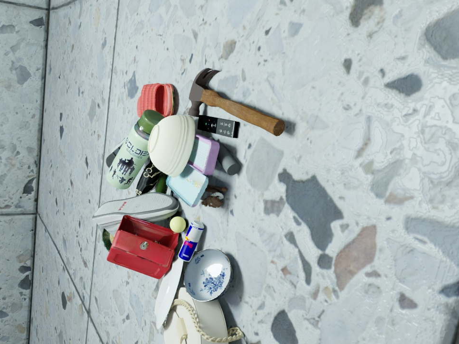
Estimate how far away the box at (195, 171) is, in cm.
99.3
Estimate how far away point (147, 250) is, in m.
1.062
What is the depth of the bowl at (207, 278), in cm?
92.2
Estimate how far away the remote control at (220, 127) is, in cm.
96.3
